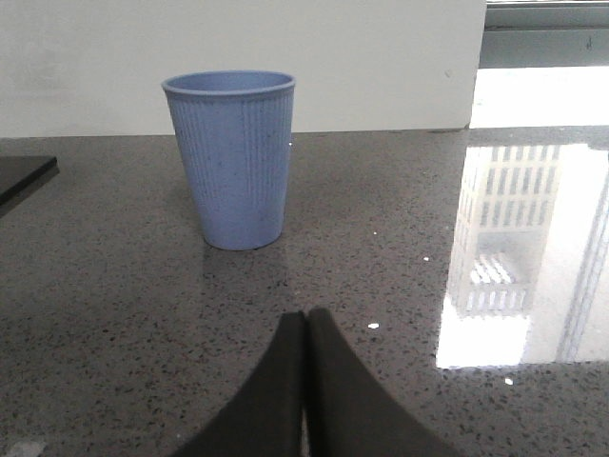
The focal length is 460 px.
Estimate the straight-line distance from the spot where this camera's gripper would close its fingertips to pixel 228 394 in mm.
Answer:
100

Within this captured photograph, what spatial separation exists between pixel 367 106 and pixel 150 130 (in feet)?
0.874

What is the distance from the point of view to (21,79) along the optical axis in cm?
54.1

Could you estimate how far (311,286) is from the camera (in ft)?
0.897

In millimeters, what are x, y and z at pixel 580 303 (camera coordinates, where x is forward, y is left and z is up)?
(258, -150, -46)

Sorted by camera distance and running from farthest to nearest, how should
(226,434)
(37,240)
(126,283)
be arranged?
(37,240) > (126,283) > (226,434)

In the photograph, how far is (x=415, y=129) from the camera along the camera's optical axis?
0.579 meters

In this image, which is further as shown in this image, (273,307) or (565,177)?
(565,177)

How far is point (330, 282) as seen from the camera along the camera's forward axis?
27.7 centimetres

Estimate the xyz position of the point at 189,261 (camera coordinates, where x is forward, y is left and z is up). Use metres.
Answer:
(0.300, 0.076, -0.028)

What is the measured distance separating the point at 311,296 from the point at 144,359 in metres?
0.093

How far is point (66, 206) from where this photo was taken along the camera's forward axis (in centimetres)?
38.7

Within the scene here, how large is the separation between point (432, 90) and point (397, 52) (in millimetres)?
63

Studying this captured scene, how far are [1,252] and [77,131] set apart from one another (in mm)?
295

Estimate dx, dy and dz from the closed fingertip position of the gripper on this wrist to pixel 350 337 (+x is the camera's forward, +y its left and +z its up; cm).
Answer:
(11.5, -2.1, -2.8)

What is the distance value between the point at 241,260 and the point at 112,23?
370 mm

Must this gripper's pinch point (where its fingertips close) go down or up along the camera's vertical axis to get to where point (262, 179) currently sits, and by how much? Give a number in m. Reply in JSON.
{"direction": "up", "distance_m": 0.056}

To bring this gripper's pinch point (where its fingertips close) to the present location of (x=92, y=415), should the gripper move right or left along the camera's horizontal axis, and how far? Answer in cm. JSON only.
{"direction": "left", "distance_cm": 8.8}

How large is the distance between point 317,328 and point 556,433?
0.450 ft

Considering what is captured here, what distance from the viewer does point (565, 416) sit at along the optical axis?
0.188 m

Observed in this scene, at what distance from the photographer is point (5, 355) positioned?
22.5cm

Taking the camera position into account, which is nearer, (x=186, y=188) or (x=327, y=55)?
(x=186, y=188)

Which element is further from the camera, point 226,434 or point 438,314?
point 438,314

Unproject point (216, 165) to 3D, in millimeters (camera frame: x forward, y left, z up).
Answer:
(277, 54, 32)

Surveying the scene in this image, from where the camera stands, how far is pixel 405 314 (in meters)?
0.249

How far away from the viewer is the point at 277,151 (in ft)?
0.936

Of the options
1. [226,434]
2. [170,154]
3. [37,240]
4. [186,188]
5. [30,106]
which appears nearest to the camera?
[226,434]
